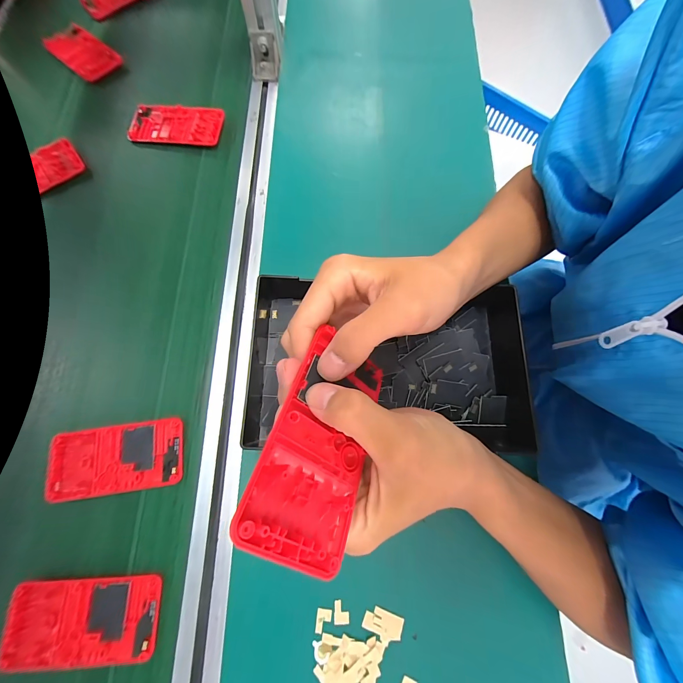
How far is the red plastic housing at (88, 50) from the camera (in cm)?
42.6
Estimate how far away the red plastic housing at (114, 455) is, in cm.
28.6
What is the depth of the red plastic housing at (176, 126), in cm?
39.6
